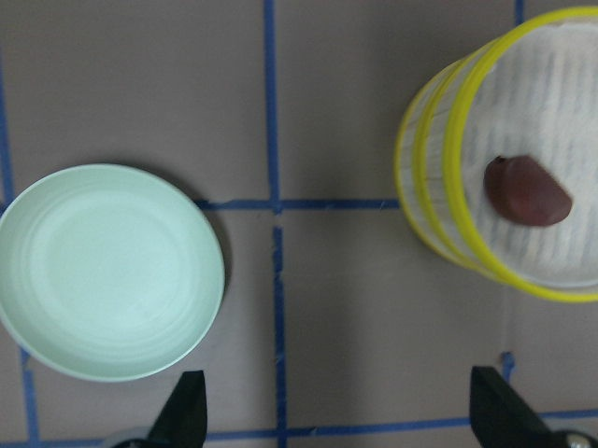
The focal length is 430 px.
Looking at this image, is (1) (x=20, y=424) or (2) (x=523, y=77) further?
(1) (x=20, y=424)

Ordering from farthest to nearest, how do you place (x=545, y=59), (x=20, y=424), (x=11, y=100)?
(x=20, y=424), (x=11, y=100), (x=545, y=59)

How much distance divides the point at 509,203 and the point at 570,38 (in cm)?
14.2

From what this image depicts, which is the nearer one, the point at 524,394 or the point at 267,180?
the point at 267,180

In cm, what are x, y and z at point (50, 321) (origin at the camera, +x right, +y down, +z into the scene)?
(-25.0, 9.8, 42.7)

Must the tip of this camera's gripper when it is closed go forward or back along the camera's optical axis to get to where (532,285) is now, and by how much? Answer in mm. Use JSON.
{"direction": "forward", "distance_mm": 188}

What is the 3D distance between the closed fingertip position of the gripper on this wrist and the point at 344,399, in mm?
335

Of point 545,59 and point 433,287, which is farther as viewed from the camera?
point 433,287

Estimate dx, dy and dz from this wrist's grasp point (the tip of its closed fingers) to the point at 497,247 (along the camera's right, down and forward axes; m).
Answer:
(0.158, -0.037, 0.216)

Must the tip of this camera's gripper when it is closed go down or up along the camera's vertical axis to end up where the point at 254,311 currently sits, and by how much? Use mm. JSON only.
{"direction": "down", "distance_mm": 33}

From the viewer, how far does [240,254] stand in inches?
17.28

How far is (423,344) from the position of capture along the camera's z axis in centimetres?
46.4

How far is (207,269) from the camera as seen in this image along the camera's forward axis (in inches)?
17.14

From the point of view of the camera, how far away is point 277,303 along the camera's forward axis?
44.8 centimetres

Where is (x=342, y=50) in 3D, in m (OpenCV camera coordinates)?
(0.038, -0.168, 0.421)

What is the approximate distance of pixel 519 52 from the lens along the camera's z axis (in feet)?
1.175

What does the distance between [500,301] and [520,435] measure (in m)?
0.382

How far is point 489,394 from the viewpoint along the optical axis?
0.134m

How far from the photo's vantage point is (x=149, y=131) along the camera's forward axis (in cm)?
42.0

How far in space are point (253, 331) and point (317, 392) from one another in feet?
0.316

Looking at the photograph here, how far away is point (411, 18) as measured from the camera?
0.420 metres

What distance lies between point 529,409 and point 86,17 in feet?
1.514

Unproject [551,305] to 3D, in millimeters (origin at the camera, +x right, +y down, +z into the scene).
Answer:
(269, 90, 467)

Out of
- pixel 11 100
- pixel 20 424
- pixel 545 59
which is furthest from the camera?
pixel 20 424

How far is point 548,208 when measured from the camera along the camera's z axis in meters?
0.358

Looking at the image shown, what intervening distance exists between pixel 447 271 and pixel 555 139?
16.3cm

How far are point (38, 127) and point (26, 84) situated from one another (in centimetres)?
4.1
